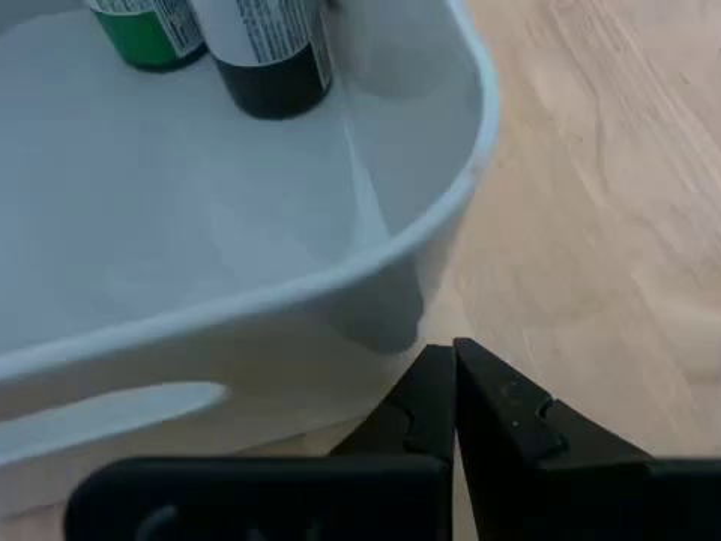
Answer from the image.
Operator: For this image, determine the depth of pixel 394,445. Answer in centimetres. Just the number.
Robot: 6.1
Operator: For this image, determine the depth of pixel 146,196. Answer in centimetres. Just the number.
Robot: 15.8
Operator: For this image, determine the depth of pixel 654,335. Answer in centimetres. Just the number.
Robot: 11.9
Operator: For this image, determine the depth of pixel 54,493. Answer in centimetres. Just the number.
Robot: 11.7
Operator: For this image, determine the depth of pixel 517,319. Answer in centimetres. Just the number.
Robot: 12.5
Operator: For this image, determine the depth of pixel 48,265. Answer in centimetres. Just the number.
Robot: 15.0
